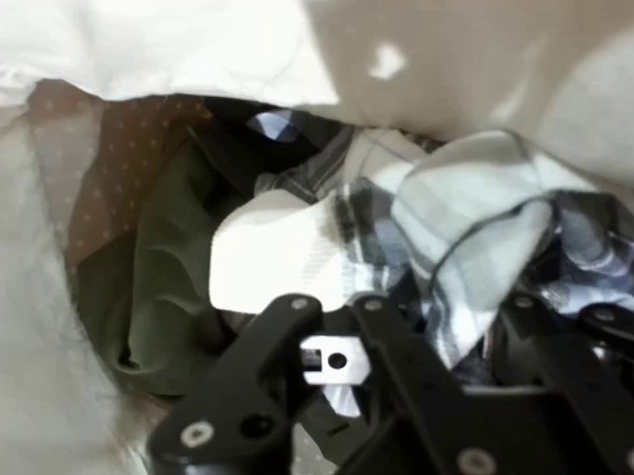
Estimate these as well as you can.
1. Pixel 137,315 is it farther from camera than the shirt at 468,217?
Yes.
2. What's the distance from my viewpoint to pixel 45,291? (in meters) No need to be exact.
0.28
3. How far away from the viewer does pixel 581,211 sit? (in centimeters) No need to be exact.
13
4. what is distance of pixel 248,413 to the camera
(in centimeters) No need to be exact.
9
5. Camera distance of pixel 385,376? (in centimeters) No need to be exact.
10
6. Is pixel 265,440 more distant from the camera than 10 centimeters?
No.
